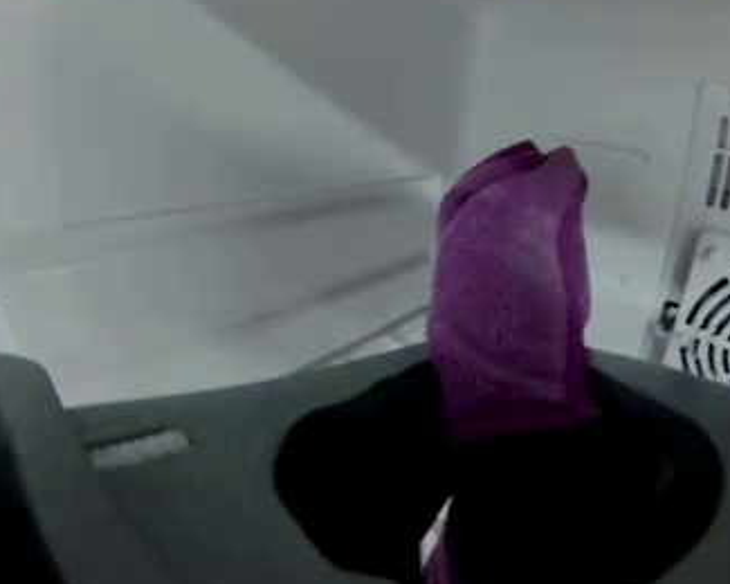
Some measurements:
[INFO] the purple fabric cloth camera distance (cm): 8.6
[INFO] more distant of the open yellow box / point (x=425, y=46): not found
